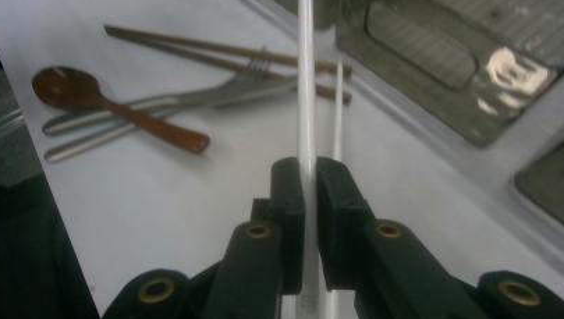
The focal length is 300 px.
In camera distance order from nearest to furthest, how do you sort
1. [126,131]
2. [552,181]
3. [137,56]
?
[552,181] → [126,131] → [137,56]

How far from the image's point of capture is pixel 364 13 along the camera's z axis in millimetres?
216

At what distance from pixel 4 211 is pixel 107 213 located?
0.205 m

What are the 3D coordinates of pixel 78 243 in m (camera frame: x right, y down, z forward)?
(-0.134, 0.055, 0.197)

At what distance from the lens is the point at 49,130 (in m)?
0.237

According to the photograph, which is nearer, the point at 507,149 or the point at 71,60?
the point at 507,149

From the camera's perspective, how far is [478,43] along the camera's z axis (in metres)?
0.164

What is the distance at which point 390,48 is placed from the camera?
21.7 cm

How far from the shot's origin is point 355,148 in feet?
0.713

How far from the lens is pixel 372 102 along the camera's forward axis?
0.236 m

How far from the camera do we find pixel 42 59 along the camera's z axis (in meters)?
0.288

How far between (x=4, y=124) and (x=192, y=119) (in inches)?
51.62

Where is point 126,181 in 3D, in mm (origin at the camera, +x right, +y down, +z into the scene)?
(-112, 16, 217)

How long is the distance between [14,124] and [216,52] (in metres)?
1.261

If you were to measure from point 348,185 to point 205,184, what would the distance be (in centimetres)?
14.7

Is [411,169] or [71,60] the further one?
[71,60]

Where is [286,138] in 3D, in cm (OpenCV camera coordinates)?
(0.3, -1.5, 22.5)

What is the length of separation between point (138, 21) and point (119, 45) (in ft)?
0.118

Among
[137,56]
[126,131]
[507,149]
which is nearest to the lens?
[507,149]

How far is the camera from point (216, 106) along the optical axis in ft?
0.803

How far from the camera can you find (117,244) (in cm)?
19.5

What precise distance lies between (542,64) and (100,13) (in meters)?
0.377
